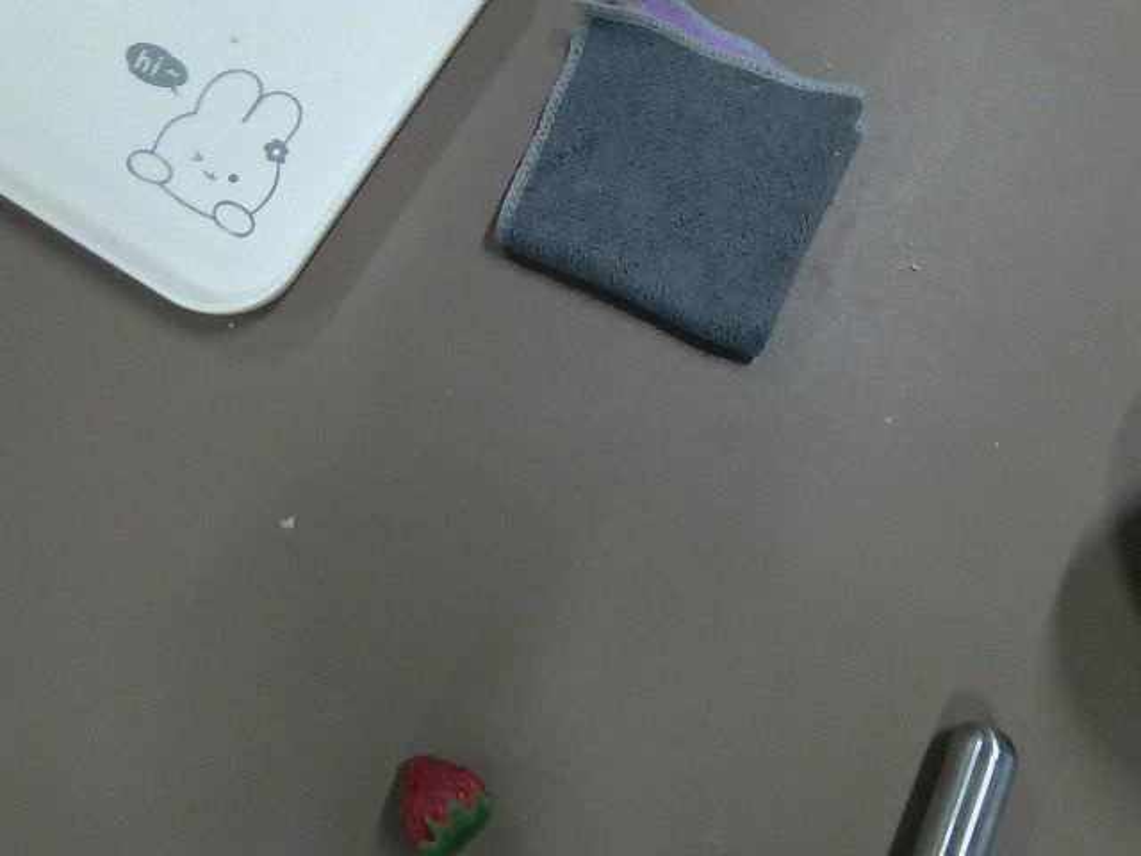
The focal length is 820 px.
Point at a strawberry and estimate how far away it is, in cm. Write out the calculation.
Location: (446, 803)
Opposite edges: (400, 806), (491, 806)
Size in the image = 491 − 400 = 91 px
Actual size ≈ 3.2 cm
Depth = focal length × actual size ÷ size in the image = 820 × 3.2 ÷ 91 = 28.8 cm
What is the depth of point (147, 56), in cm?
34.5
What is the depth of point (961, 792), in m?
0.305
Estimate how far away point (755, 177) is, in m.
0.343
